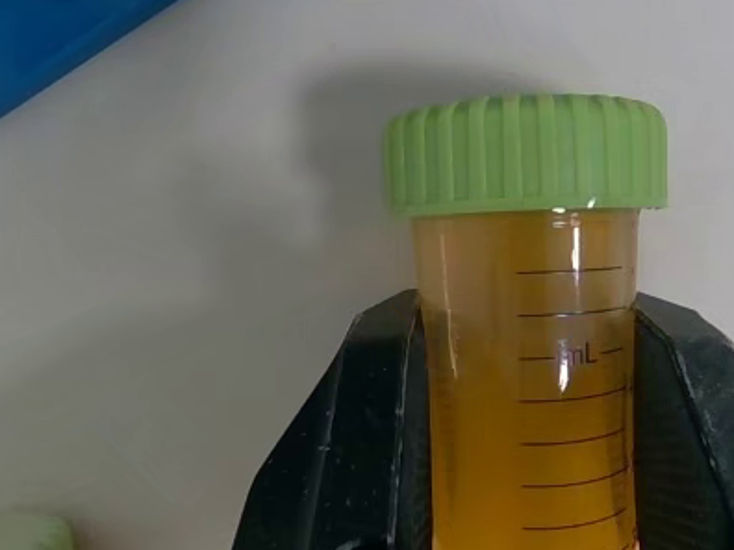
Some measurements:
Taking depth into account, what's the distance between the point at (119, 173) and the point at (540, 486), in cm? Use a full sentence.

The distance of the point at (119, 173) from the point at (540, 486) is about 7.9 cm.

camera to the point at (119, 173) longer than camera to the point at (501, 193)?

yes

is the point at (4, 528) further away than 5 cm from cam

yes

